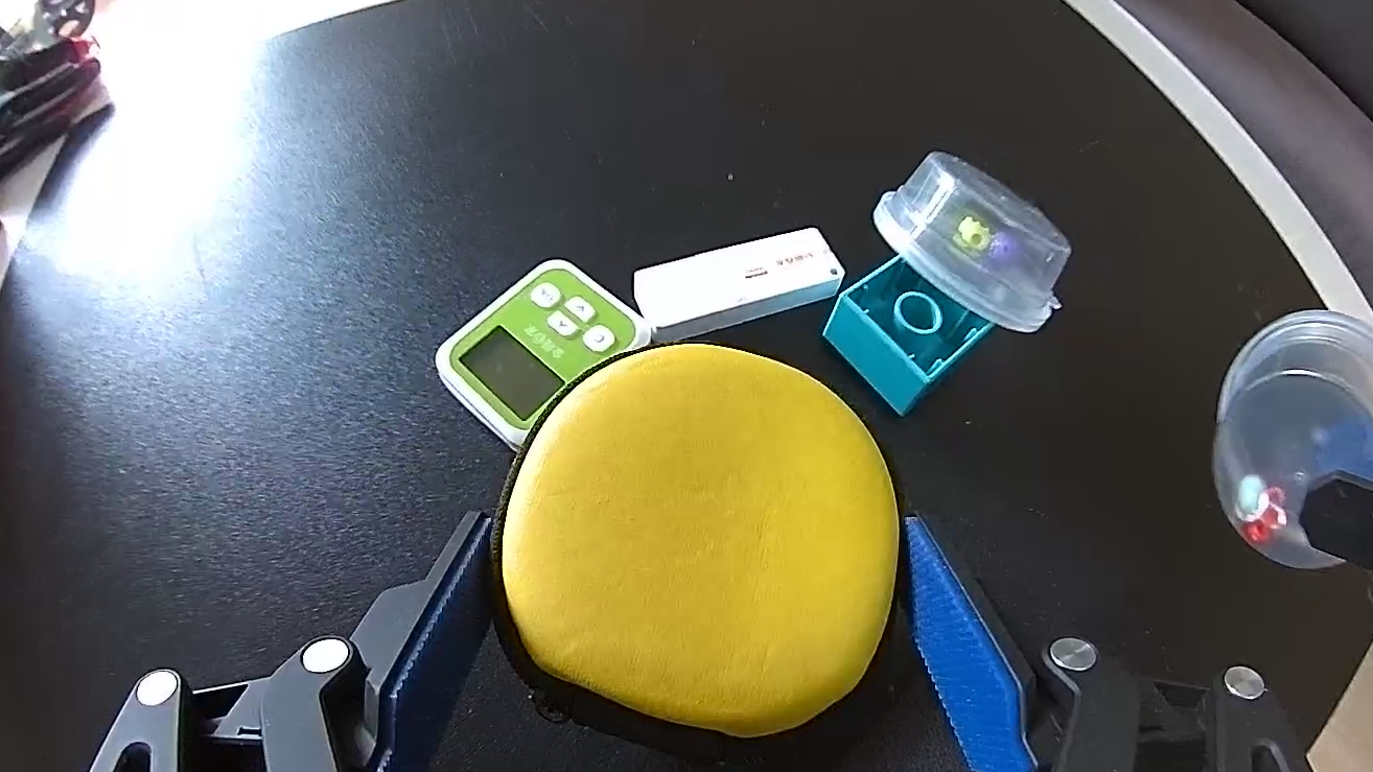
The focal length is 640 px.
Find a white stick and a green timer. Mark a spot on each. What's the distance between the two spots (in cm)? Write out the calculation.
White stick: pixel (740, 280), depth ≈ 17.1 cm
Green timer: pixel (540, 351), depth ≈ 15.7 cm
Gap in the image plane ≈ 5.4 cm
Depth gap = 17.1 − 15.7 = 1.4 cm
Total distance = √(gap in the image plane² + depth gap²) = √(5.4² + 1.4²) = 5.6 cm
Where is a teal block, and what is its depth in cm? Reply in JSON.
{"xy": [907, 335], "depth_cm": 15.5}
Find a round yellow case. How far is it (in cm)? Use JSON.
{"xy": [698, 539], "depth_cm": 10.0}
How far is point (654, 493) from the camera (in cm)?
10.3
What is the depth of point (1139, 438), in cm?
16.9
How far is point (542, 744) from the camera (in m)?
0.117
